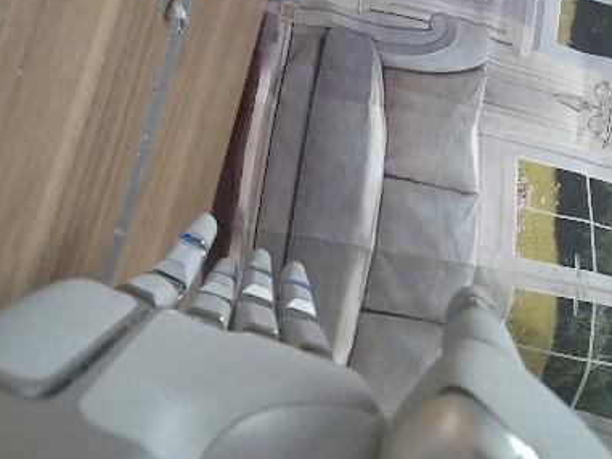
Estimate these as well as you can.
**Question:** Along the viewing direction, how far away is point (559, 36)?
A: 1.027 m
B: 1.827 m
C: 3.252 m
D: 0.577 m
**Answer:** D

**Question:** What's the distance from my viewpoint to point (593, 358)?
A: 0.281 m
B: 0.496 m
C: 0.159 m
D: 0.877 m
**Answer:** B

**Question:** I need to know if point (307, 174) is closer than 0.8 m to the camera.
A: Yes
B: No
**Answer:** A

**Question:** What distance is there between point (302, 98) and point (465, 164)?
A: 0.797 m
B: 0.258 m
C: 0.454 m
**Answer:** B

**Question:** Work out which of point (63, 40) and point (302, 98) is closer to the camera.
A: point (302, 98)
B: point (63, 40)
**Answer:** B

